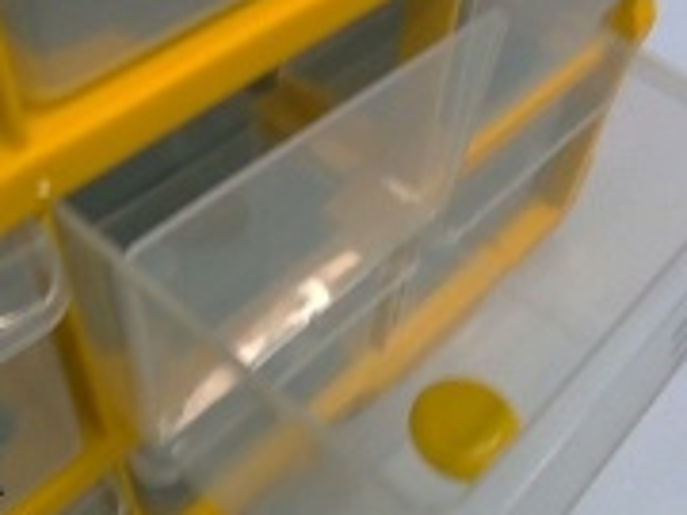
Input: Need to know if pixel (78,234) is further from the camera than the small yellow disc at (463,429). Answer yes or no.
Output: No.
Input: What depth would a depth sensor at the camera report for pixel (620,59) (cm)? No need to be exact.
Output: 19 cm.
Input: Hey, which is nearer the camera, pixel (59,32) or pixel (574,85)?
Output: Pixel (59,32).
Input: What's the z-distance of pixel (208,139) from the camera (cm)? No need to be exact.
Output: 18 cm.
Input: distance the small yellow disc at (463,429) and pixel (574,85)
[cm] No need to be exact.
Output: 9 cm.
Input: Checking: how far is pixel (272,162) from my camera right now (cm)? No need to be exact.
Output: 16 cm.
Input: How far does pixel (36,70) lie from the point of view of this shot (cm)? No need to be exact.
Output: 13 cm.
